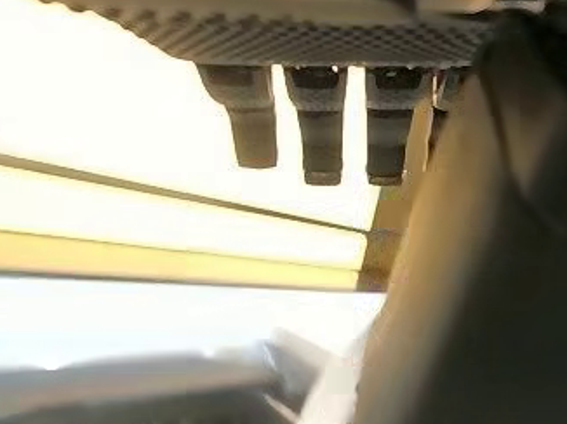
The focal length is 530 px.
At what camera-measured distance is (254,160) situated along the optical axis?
0.502 feet

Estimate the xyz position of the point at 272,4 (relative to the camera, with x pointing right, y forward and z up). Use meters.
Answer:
(-0.001, 0.062, 0.023)

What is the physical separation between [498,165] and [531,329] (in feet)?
0.06

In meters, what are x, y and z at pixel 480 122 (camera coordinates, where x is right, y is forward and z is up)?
(0.022, 0.057, 0.010)

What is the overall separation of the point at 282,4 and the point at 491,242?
0.117ft

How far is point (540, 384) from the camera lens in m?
0.06

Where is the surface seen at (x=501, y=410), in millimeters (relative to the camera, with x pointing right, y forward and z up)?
(26, 60, -24)

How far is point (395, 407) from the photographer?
68mm

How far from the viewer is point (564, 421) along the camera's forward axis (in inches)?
2.31

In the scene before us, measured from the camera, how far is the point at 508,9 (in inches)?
2.24

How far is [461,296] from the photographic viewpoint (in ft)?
0.19

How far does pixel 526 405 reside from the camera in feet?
0.19

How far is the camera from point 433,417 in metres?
0.06

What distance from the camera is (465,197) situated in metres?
0.06
